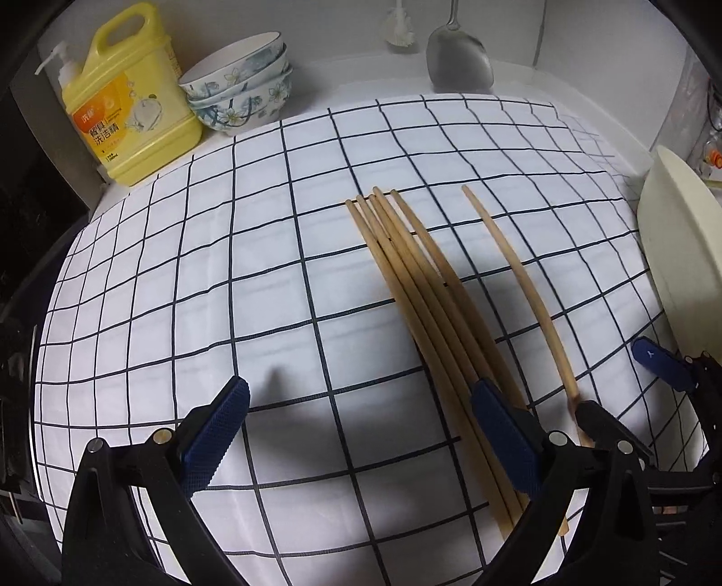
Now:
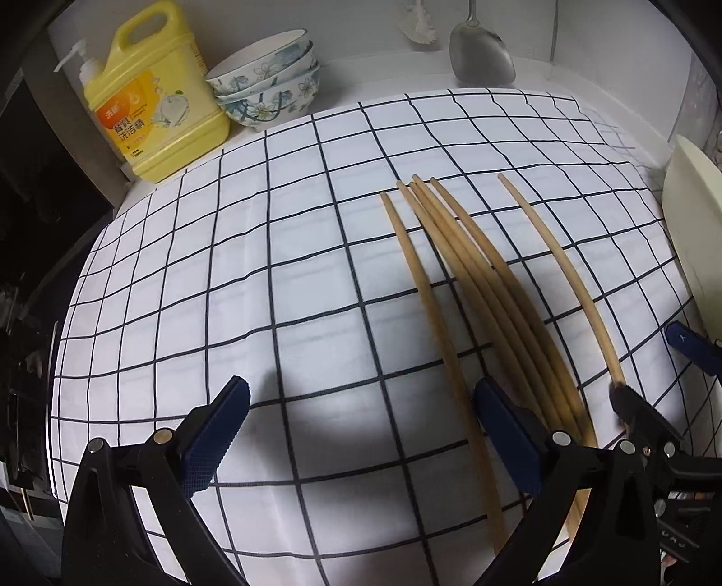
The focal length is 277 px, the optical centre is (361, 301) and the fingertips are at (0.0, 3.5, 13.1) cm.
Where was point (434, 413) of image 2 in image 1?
[379, 427]
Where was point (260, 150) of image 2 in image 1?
[228, 158]
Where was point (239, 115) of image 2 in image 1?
[210, 120]
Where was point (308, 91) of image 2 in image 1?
[278, 96]
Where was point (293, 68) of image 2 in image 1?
[263, 73]
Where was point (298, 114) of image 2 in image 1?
[267, 120]
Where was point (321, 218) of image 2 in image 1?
[281, 231]
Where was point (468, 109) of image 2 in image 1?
[439, 116]
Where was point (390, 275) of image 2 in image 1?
[344, 290]
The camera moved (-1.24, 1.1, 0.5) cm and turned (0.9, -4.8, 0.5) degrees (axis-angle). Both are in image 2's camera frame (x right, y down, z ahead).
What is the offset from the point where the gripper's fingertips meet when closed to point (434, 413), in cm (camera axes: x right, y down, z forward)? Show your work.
Match in image 1: (379, 427)
Lens distortion: too large to triangulate
Estimated depth: about 11.0 cm
Right of the camera: about 3.1 cm
Down from the camera: about 4.9 cm
Offset = (right, down, depth) - fingertips = (3.1, 4.9, 11.0) - (0.0, 3.5, 13.1) = (3.1, 1.4, -2.1) cm
Between the fingers? maybe
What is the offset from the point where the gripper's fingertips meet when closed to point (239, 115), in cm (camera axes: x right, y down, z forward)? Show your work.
Match in image 1: (210, 120)
Lens distortion: significant, but it mostly cancels in the depth
Corrected for the turn = (210, 120) rotated by (-0.9, 4.8, -0.5) degrees = (239, 134)
Disparity in y = 134 - 115 = 19 px
Pixels from centre = 134 - 301 = -167 px
Depth = (focal length * move down - pixels from centre * move ahead) / disparity = (277 * 1.1 - (-167) * 0.5) / 19 = (304.7 - (-83.5)) / 19 = 388.2 / 19 = 20.4 cm
Right of the camera: about -11.7 cm
Down from the camera: about -18.0 cm
Offset = (right, down, depth) - fingertips = (-11.7, -18.0, 20.4) - (0.0, 3.5, 13.1) = (-11.7, -21.5, 7.3) cm
Between the fingers? no
